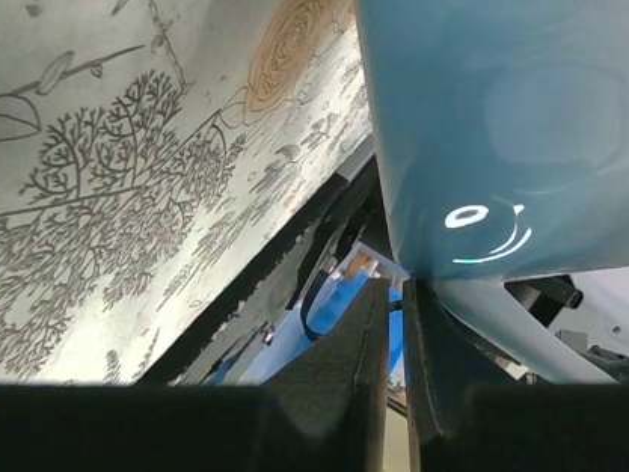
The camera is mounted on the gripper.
Operator: camera to point (x=411, y=239) distance pls
(Unit: inches)
Robot: 4.8in.
Operator: camera to point (x=420, y=223) distance pls
(Unit: inches)
Robot: 4.6in.
Operator: camera to point (x=41, y=29) distance pls
(Unit: inches)
Robot: 2.8in.
Operator: camera to point (x=561, y=264) distance pls
(Unit: inches)
Robot: 4.7in.
Operator: camera to point (x=33, y=258) distance pls
(Unit: inches)
Robot: 3.9in.
Operator: camera to point (x=296, y=248) distance pls
(Unit: inches)
Robot: 13.3in.
Operator: what is distance of point (x=216, y=139) to the camera
(Unit: inches)
Robot: 5.5in.
Operator: Work out how far point (x=561, y=264) is from point (x=216, y=139). (Unit: inches)
Robot: 3.0in.
